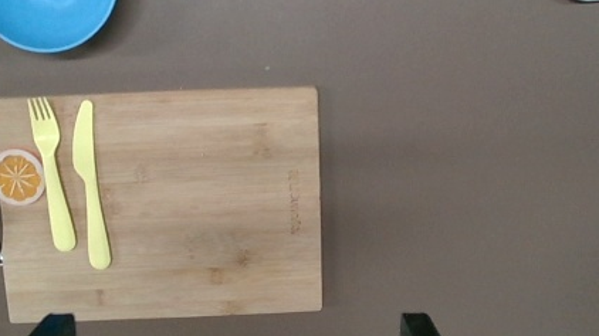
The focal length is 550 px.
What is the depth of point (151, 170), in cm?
55.5
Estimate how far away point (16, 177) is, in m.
0.549
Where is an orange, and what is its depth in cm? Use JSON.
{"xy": [16, 169], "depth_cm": 54.8}
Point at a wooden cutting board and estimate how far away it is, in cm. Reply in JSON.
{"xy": [210, 172], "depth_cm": 55.7}
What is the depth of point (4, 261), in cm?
56.5
